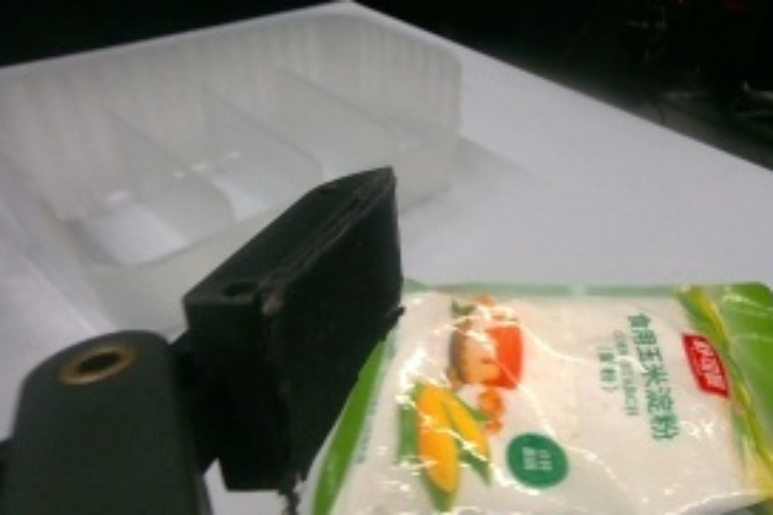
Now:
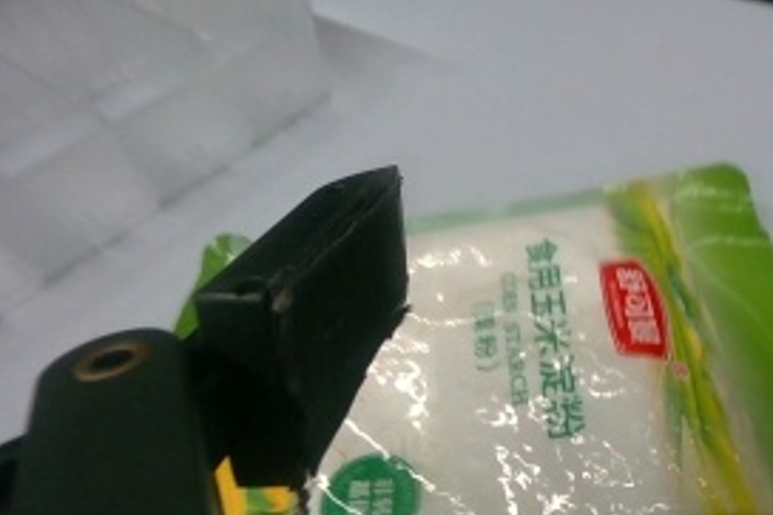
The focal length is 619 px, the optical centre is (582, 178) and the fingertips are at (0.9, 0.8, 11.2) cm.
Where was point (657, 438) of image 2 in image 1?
[727, 446]
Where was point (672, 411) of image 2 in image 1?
[736, 431]
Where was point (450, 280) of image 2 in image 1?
[577, 330]
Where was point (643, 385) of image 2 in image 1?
[716, 412]
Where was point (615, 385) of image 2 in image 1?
[697, 410]
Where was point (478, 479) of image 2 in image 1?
[607, 459]
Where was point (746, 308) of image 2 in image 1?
out of view
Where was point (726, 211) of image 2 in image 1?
[757, 317]
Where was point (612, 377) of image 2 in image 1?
[695, 404]
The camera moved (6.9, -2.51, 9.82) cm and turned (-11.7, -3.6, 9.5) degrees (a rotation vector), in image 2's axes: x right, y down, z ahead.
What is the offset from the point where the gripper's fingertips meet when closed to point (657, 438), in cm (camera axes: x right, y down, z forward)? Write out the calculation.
Same point in image 1: (727, 446)
Lens distortion: small
Corrected for the turn = (727, 446) rotated by (11.7, 3.6, -9.5) degrees = (789, 281)
Disparity in y = 281 - 438 = -157 px
Pixels from centre = 281 - 178 = 103 px
Depth = (focal length × move down - pixels from centre × move ahead) / disparity = (619 × (-2.51) - 103 × 9.82) / (-157) = (-1553.69 - 1011.46) / (-157) = -2565.15 / (-157) = 16.3 cm
Right of the camera = (x - centre x) × depth / focal length = (657 - 582) × 16.3 / 619 = 2.0 cm
Down from the camera = (y - centre y) × depth / focal length = (438 - 178) × 16.3 / 619 = 6.8 cm
Offset = (right, down, depth) - fingertips = (2.0, 6.8, 16.3) - (0.9, 0.8, 11.2) = (1.1, 6.0, 5.1) cm
Between the fingers? no
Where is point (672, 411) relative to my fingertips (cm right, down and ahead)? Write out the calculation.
Same point in image 1: (736, 431)
Lens distortion: small
Corrected for the turn = (736, 431) rotated by (11.7, 3.6, -9.5) degrees = (796, 267)
Disparity in y = 267 - 411 = -144 px
Pixels from centre = 267 - 178 = 89 px
Depth = (focal length × move down - pixels from centre × move ahead) / disparity = (619 × (-2.51) - 89 × 9.82) / (-144) = (-1553.69 - 873.98) / (-144) = -2427.67 / (-144) = 16.9 cm
Right of the camera = (x - centre x) × depth / focal length = (672 - 582) × 16.9 / 619 = 2.5 cm
Down from the camera = (y - centre y) × depth / focal length = (411 - 178) × 16.9 / 619 = 6.4 cm
Offset = (right, down, depth) - fingertips = (2.5, 6.4, 16.9) - (0.9, 0.8, 11.2) = (1.6, 5.6, 5.7) cm
Between the fingers? no
